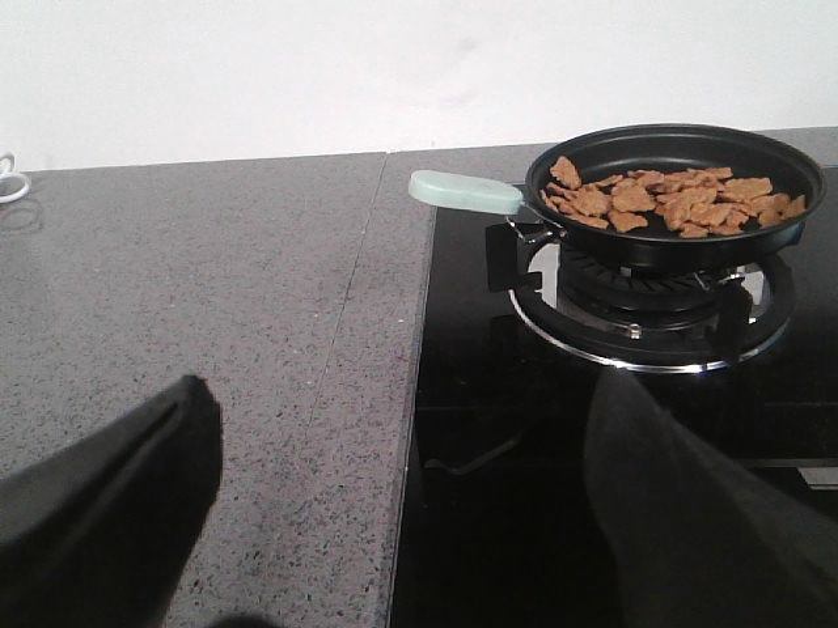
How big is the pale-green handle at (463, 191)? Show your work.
Physical size ≈ 6.3 cm
Opposite edges: (409, 184), (521, 200)
Size in pixels = √((521 − 409)² + (200 − 184)²) = 113 px
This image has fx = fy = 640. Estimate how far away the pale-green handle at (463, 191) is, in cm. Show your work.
Depth = focal length × physical size ÷ size in pixels = 640 × 6.3 ÷ 113 = 35.7 cm
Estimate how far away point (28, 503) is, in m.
0.07
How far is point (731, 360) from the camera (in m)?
0.36
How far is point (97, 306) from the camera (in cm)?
49.0
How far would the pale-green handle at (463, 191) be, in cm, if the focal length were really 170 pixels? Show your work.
Depth = focal length × physical size ÷ size in pixels = 170 × 6.3 ÷ 113 = 9.5 cm
